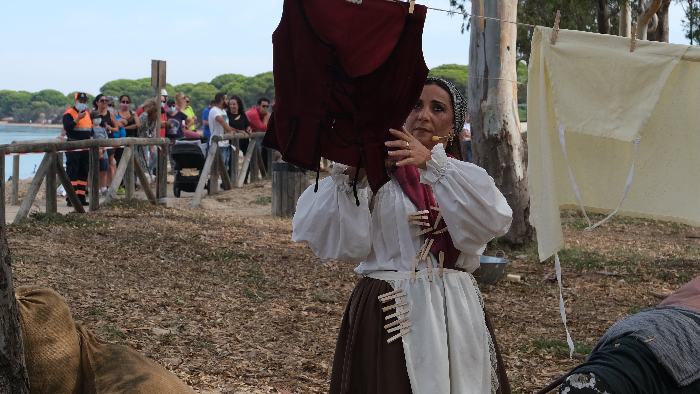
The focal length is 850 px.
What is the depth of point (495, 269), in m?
8.25
